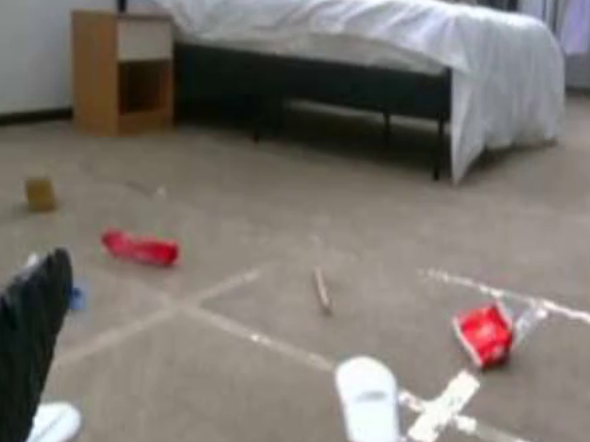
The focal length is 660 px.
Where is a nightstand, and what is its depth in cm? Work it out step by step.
Position in the image: (122, 53)
Opposite edges: (73, 73), (172, 73)
Apparent size = 172 - 73 = 99 px
True size: about 48.4 cm
Depth = focal length * true size / apparent size = 660 * 48.4 / 99 = 322.7 cm
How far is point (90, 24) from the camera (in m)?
3.117
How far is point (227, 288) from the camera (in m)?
1.555
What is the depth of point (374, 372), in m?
1.196
